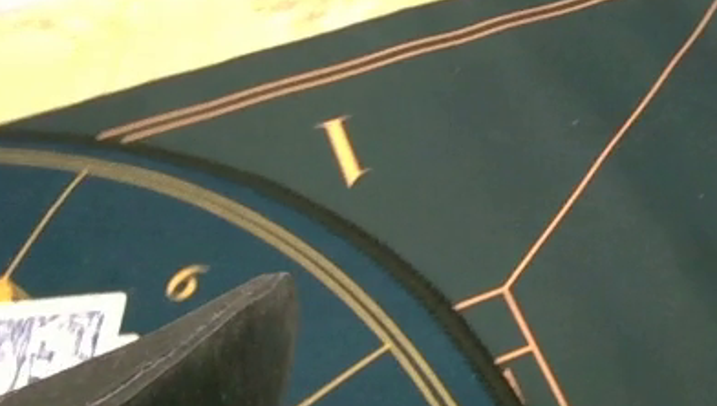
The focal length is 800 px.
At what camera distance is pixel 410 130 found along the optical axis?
0.372 m

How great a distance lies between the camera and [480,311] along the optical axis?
30.2 centimetres

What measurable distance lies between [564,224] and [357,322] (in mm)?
94

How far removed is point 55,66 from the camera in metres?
0.448

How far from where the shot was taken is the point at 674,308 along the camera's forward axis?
0.941ft

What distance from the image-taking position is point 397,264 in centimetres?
32.2

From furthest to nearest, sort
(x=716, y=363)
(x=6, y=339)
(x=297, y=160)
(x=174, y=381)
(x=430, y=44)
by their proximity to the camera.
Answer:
(x=430, y=44), (x=297, y=160), (x=6, y=339), (x=716, y=363), (x=174, y=381)

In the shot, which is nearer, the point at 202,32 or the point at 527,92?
the point at 527,92

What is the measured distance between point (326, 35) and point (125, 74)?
4.02 inches

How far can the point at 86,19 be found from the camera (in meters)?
0.474

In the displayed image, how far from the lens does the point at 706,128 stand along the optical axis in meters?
0.344

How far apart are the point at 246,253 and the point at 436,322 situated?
0.277 feet

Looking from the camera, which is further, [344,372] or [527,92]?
[527,92]

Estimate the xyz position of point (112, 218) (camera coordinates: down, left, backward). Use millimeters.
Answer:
(6, 100, -361)

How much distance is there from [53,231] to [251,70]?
0.121 m

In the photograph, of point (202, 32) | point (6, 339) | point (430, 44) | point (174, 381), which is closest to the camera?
point (174, 381)

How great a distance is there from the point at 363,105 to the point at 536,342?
0.505 feet

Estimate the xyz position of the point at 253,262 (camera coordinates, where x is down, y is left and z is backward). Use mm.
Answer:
(24, 39, -331)

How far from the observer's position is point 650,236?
0.310 metres

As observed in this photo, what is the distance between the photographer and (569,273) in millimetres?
306

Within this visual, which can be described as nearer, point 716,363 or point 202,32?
point 716,363

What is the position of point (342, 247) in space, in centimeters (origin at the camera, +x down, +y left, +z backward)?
(1.8, 0.5, -33.1)

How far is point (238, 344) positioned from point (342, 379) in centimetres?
16.8
